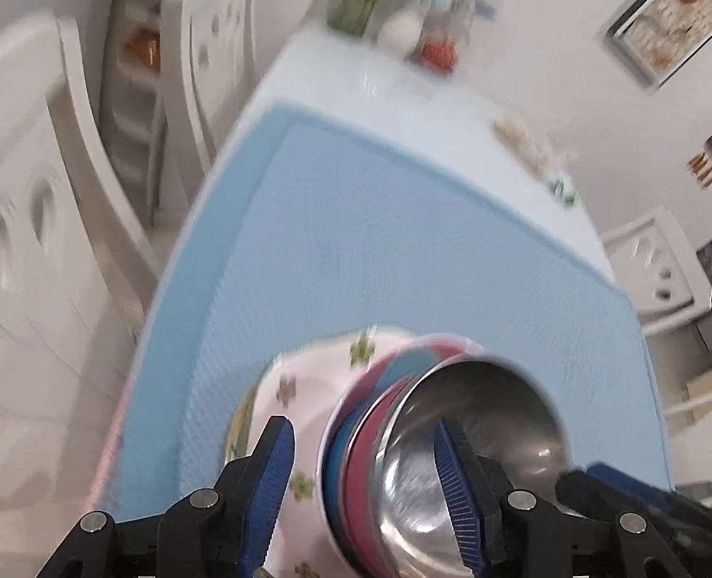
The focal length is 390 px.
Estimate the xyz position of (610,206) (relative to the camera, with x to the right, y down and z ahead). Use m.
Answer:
(0.946, -0.335, 1.200)

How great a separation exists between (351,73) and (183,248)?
51.8 cm

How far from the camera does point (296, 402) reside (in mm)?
210

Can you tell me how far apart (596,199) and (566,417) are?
1143 millimetres

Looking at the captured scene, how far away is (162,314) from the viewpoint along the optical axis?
23.4 cm

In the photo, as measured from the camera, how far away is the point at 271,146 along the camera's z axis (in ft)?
1.242

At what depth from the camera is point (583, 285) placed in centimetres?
55.7

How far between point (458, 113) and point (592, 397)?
0.616 meters

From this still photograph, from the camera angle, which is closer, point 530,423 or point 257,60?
point 530,423

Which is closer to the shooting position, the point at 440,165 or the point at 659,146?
the point at 440,165

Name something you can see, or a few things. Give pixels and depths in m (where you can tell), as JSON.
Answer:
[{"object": "blue bowl", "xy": [332, 473], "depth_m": 0.142}, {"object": "white floral plate", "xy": [303, 410], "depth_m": 0.214}, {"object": "blue mat", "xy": [366, 235], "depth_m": 0.369}, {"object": "steel bowl", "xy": [416, 478]}, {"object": "pink bowl", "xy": [363, 473], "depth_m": 0.124}]

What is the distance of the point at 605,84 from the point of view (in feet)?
2.771

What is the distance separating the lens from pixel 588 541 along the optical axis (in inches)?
2.30

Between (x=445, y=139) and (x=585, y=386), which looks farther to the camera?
(x=445, y=139)

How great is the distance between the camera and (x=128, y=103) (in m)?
0.860

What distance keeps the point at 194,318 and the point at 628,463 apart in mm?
538

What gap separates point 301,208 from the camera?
0.350 m

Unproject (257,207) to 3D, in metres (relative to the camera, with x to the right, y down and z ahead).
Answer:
(-0.086, -0.072, 0.326)
